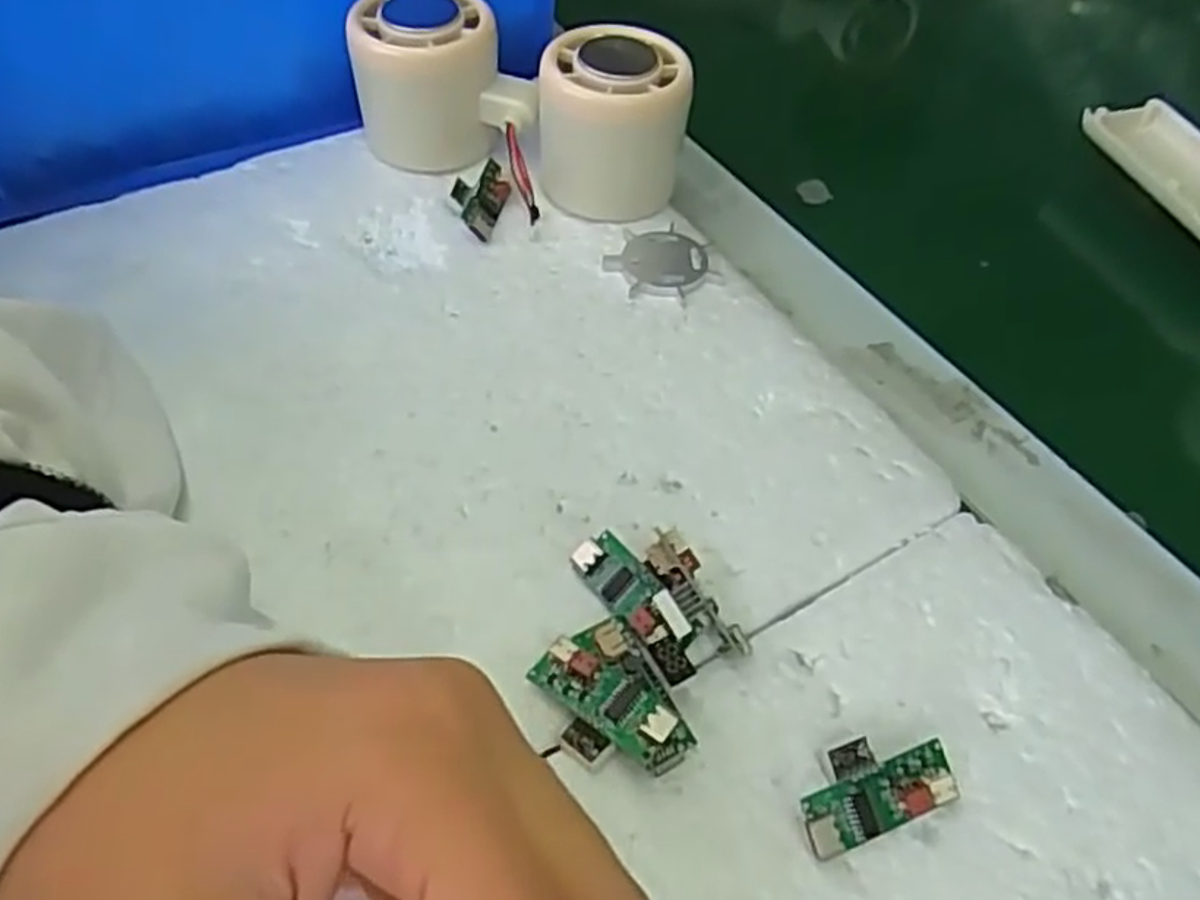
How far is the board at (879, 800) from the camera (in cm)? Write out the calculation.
Edge pixels: (806, 829), (948, 763)
Actual size ≈ 3.7 cm
Apparent size = √((948 - 806)² + (829 - 763)²) = 157 px
Focal length ≈ 940 px
Distance = focal length × actual size / apparent size = 940 × 3.7 / 157 = 22.2 cm
